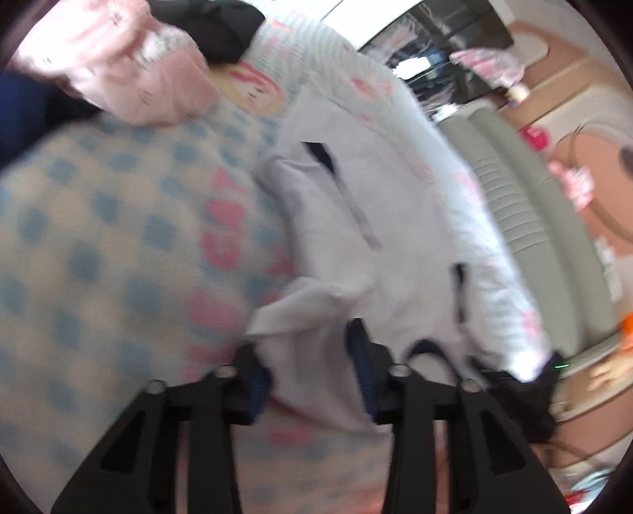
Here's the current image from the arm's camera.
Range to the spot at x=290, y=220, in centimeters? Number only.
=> 15.0
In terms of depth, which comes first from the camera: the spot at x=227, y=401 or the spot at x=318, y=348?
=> spot at x=227, y=401
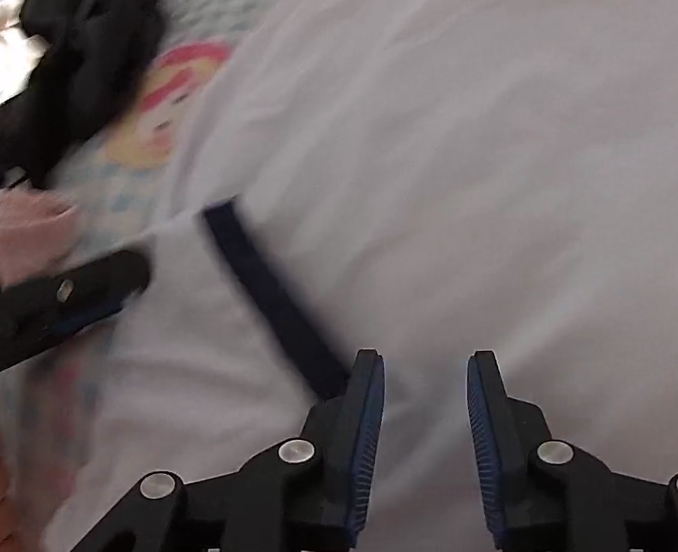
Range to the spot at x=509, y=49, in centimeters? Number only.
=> 19.6
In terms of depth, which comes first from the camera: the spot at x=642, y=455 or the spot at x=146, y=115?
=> spot at x=642, y=455
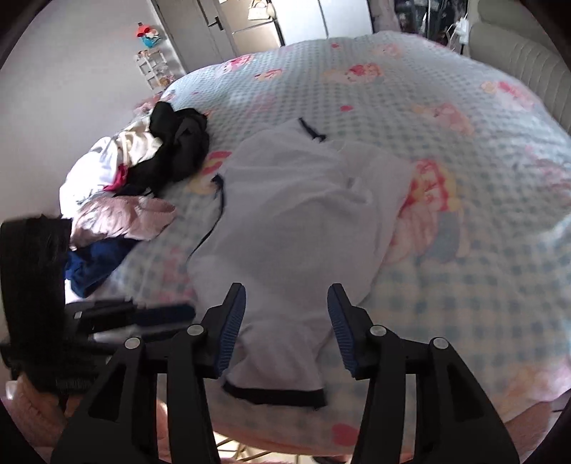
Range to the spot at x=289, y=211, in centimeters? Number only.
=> 22.9
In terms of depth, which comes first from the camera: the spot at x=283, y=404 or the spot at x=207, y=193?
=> spot at x=283, y=404
